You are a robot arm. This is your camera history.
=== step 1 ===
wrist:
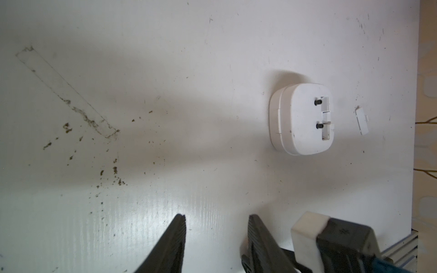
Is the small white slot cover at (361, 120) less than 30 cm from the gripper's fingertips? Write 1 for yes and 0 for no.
0
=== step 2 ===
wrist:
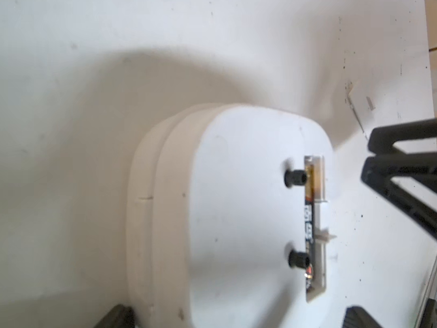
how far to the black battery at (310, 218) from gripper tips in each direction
right: 3.5 cm, up: 0.6 cm, forward: 4.6 cm
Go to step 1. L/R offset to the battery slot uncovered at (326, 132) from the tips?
right: 15.4 cm
